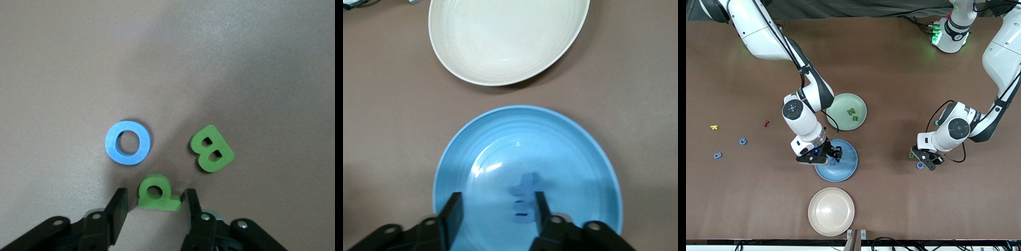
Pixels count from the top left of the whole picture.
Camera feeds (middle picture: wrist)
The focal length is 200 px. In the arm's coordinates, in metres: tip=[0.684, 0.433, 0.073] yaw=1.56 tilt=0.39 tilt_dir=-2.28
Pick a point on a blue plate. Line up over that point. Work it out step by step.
Blue plate: at (457, 157)
Where the gripper would land: (520, 186)
Offset right in the image ~ -0.073 m
Offset up in the image ~ 0.033 m
Image right, in the arm's axes = (cos(yaw), sin(yaw)) = (cos(1.56), sin(1.56)) = (0.011, 1.000)
Image up, in the arm's axes = (-sin(yaw), cos(yaw)) = (-1.000, 0.011)
Move = offset right * image right + offset up * image up = -0.073 * (0.011, 1.000) + 0.033 * (-1.000, 0.011) = (-0.034, -0.073) m
Target = tip + move = (0.684, 0.433) + (-0.034, -0.073) = (0.650, 0.360) m
Length of the move = sqrt((-0.034)**2 + (-0.073)**2) = 0.081 m
Lined up already (within 0.02 m)? 0.081 >= 0.02, so no
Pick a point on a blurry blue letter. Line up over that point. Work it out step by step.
Blurry blue letter: at (523, 194)
Where the gripper would land: (520, 186)
Offset right in the image ~ 0.004 m
Offset up in the image ~ -0.009 m
Image right, in the arm's axes = (cos(yaw), sin(yaw)) = (cos(1.56), sin(1.56)) = (0.011, 1.000)
Image up, in the arm's axes = (-sin(yaw), cos(yaw)) = (-1.000, 0.011)
Move = offset right * image right + offset up * image up = 0.004 * (0.011, 1.000) + (-0.009) * (-1.000, 0.011) = (0.009, 0.004) m
Target = tip + move = (0.684, 0.433) + (0.009, 0.004) = (0.693, 0.437) m
Length of the move = sqrt(0.009**2 + 0.004**2) = 0.010 m
Lined up already (within 0.02 m)? 0.010 < 0.02, so yes
